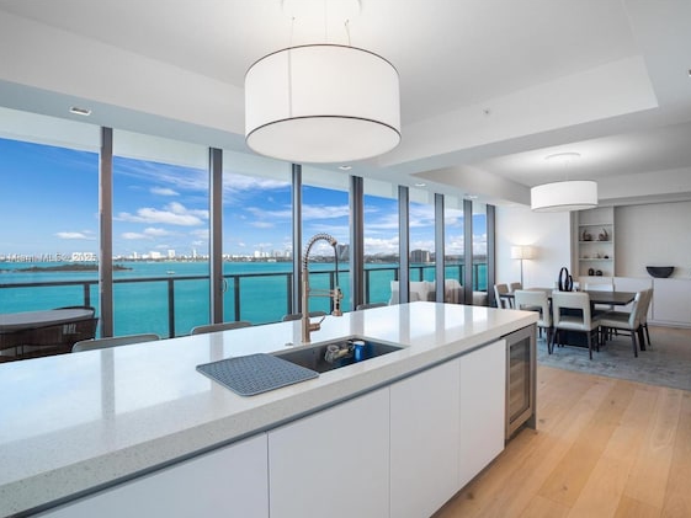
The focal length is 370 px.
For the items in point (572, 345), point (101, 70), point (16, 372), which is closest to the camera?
point (16, 372)

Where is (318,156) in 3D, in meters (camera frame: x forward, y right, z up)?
(2.10, -0.16, 0.58)

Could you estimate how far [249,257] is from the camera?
14.4 feet

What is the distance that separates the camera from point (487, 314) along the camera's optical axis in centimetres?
270

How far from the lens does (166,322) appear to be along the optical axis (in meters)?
4.50

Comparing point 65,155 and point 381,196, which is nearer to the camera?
point 65,155

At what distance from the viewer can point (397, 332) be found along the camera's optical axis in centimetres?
209

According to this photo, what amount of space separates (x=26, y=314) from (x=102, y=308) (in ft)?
1.86

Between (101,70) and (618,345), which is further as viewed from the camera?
(618,345)

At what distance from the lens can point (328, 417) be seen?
50.5 inches

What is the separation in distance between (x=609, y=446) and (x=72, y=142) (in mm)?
4756

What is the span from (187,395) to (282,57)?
4.38ft

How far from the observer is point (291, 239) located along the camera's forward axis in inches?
175

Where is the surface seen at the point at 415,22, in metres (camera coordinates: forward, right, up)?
(2.25, 0.42, 1.42)

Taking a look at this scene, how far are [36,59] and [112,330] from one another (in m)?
2.05

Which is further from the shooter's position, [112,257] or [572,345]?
[572,345]

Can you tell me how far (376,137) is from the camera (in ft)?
6.25

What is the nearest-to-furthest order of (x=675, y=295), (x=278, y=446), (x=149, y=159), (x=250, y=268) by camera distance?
(x=278, y=446), (x=149, y=159), (x=250, y=268), (x=675, y=295)

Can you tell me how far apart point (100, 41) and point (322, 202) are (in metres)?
3.02

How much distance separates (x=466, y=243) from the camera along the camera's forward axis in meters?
7.80

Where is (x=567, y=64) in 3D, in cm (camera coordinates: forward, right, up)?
(282, 164, 145)

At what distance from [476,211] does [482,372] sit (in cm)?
656

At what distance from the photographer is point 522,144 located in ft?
11.7
